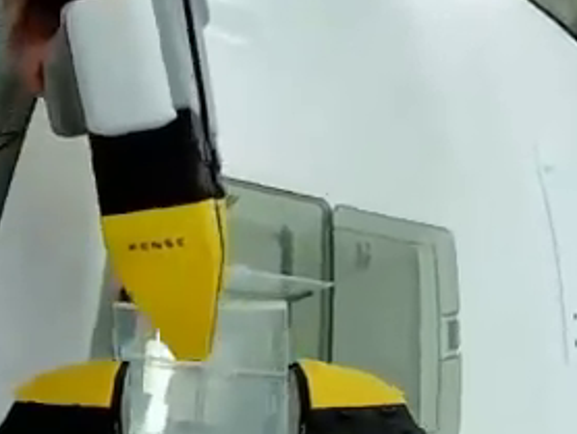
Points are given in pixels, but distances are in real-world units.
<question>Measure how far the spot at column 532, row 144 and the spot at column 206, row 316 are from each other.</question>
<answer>Around 58.1 centimeters</answer>
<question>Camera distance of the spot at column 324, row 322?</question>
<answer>Around 25.5 centimeters</answer>
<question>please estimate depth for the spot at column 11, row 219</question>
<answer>Around 22.5 centimeters</answer>
